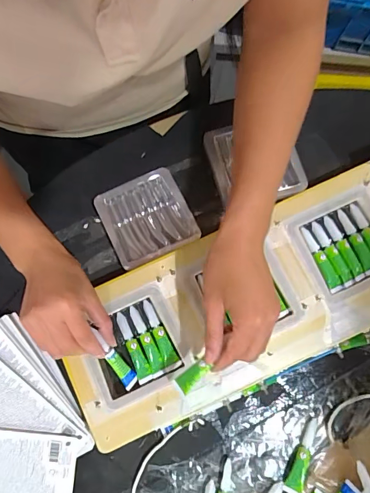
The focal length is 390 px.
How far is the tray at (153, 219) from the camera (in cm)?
48.2
